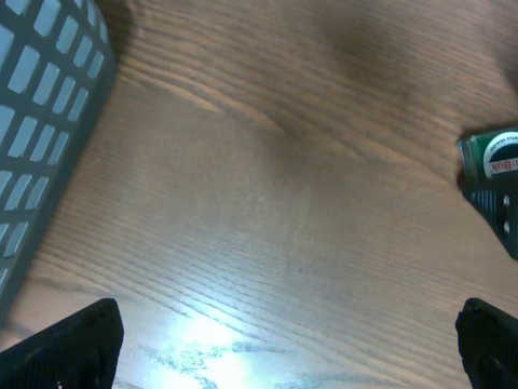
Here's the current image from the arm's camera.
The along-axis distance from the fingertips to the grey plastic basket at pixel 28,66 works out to 5.5 inches.
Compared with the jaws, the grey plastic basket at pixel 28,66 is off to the left.
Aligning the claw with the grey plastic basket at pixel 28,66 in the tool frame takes 5.8 inches to the left and 2.0 inches up.
